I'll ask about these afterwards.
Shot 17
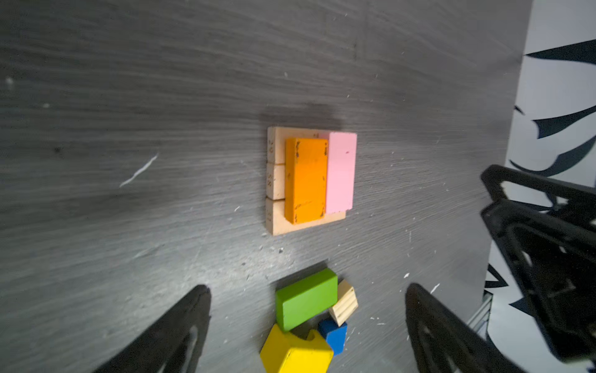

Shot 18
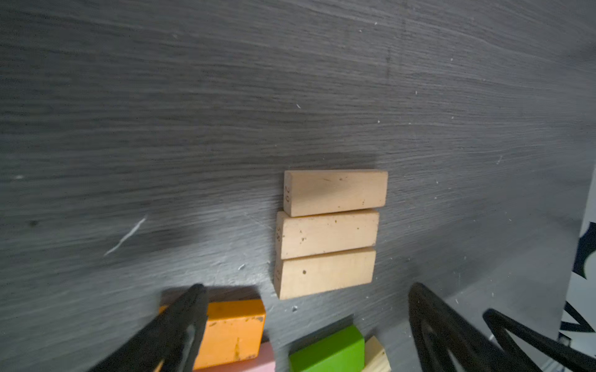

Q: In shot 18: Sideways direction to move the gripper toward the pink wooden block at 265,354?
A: Left
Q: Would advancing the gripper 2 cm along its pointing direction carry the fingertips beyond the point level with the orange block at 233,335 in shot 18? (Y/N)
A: Y
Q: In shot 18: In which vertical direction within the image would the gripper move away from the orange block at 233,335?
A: Up
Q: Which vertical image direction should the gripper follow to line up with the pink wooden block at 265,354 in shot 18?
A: Down
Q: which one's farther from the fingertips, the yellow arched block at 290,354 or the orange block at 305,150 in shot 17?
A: The yellow arched block
